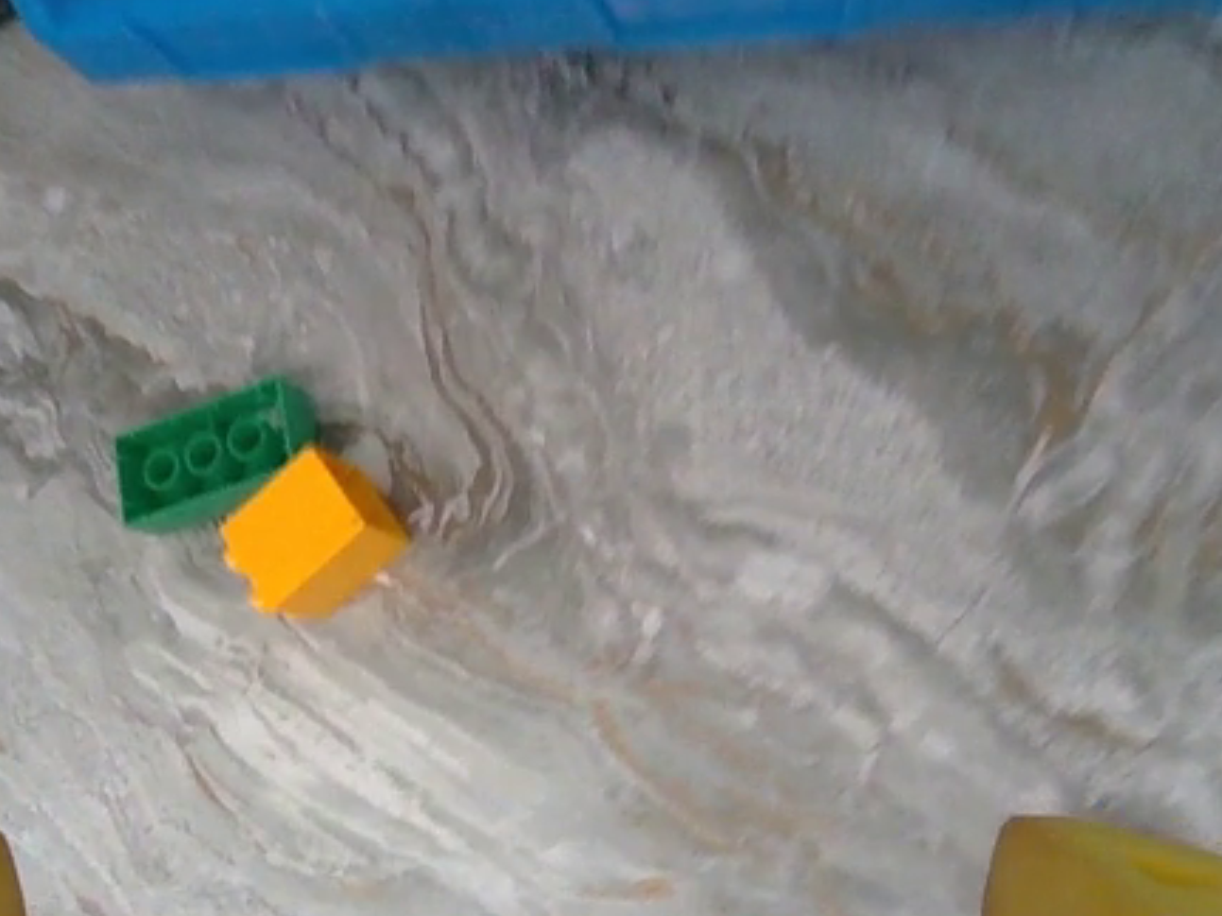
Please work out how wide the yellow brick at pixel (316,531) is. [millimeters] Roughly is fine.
Roughly 49 millimeters.

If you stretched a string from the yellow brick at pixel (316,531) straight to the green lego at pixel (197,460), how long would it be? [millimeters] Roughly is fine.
Roughly 61 millimeters.

